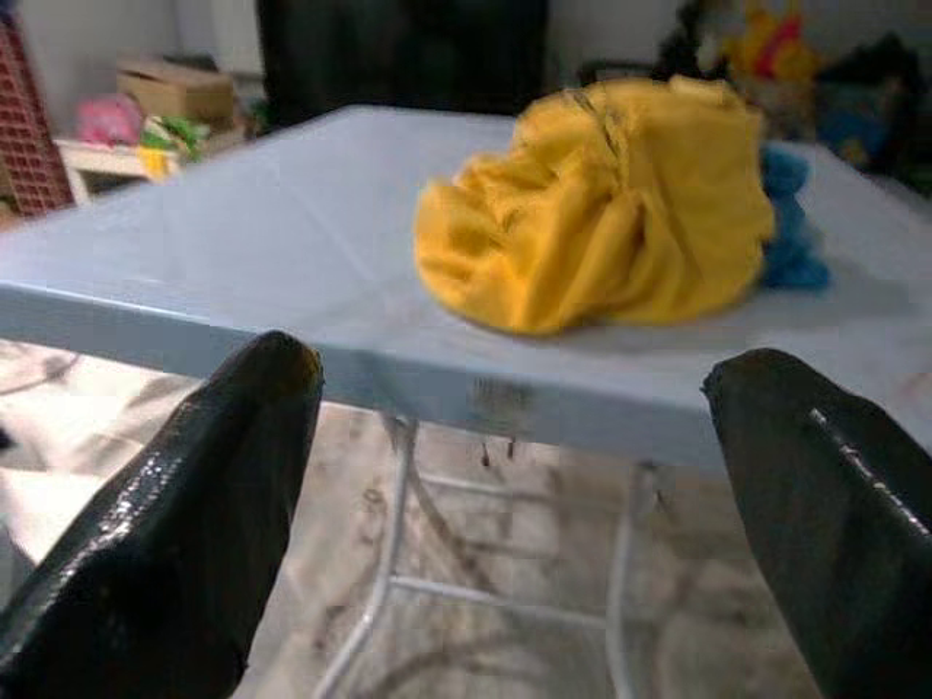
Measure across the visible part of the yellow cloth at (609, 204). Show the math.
Real size: about 21.9 cm
Edges: (416, 221), (762, 191)
Apparent size = sqrt((762 - 416)^2 + (221 - 191)^2) = 347 px
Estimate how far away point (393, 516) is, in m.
0.827
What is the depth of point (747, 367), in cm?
9.1
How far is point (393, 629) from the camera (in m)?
0.959
